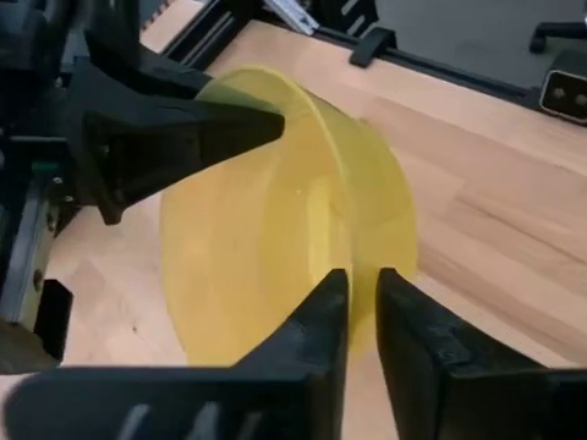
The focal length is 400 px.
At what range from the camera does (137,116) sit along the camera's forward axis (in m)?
0.145

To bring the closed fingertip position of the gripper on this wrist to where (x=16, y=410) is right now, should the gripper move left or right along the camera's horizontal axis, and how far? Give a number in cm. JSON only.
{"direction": "left", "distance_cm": 4.4}

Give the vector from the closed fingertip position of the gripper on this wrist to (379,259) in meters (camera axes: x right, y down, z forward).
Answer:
(0.005, -0.009, 0.003)

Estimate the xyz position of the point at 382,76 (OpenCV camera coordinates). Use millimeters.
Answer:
(98, -159, 430)

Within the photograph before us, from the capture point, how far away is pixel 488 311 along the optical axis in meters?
0.286

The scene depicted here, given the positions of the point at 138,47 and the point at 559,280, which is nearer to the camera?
the point at 138,47

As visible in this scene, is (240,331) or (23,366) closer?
(23,366)

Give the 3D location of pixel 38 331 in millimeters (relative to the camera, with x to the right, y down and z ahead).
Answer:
(-85, 38, 139)

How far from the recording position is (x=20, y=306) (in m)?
0.117

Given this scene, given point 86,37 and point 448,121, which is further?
point 448,121

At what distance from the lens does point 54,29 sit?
0.159 m

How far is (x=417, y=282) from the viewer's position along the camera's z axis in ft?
1.040

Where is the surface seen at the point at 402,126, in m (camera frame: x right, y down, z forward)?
(0.110, -0.094, 0.390)

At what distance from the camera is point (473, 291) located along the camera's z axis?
0.297 meters

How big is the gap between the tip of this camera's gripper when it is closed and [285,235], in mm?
84

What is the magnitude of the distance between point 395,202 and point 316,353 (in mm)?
77

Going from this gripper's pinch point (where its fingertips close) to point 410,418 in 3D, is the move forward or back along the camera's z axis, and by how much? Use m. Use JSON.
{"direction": "back", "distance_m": 0.034}

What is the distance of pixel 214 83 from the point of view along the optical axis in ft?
0.537

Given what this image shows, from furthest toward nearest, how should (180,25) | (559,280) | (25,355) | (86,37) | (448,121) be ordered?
(180,25) > (448,121) > (559,280) > (86,37) > (25,355)

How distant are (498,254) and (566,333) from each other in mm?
73

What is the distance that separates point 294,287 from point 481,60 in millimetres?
1397

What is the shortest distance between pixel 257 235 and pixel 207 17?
0.497 m

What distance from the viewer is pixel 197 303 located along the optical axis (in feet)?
0.616

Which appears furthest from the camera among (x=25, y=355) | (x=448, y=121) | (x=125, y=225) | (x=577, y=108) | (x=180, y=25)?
(x=180, y=25)

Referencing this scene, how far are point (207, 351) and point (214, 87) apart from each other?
0.112m

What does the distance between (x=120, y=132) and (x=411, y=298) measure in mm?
115

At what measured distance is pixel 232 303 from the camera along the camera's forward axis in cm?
18.8
